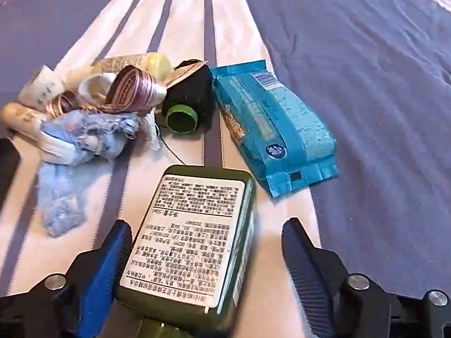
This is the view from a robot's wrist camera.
toward the blue wipes pack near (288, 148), the camera-relative depth direction for the green bottle: farther
Vertical direction of the white printed label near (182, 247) from the blue wipes pack in the frame: down
from the camera's view, the white printed label is, relative to the blue wipes pack, on the left.
In this photo, the way the blue wipes pack must go, left or right, to reach the green bottle is left.
The blue wipes pack is the target; the vertical direction the green bottle needs to travel in the image is up.
